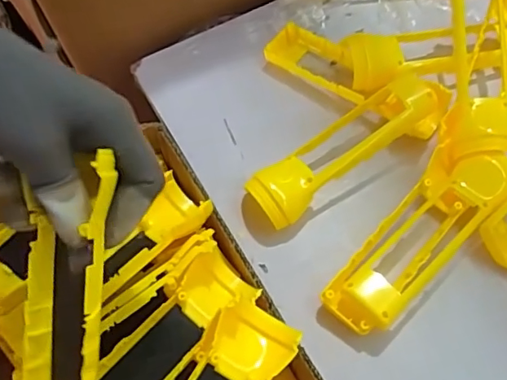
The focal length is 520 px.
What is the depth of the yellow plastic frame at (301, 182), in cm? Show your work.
Edges: (261, 209), (441, 88)
Physical span ≈ 17.3 cm
Apparent span = √((441 - 261)² + (209 - 88)²) = 217 px
Depth = focal length · physical span / apparent span = 520 · 17.3 / 217 = 41.5 cm
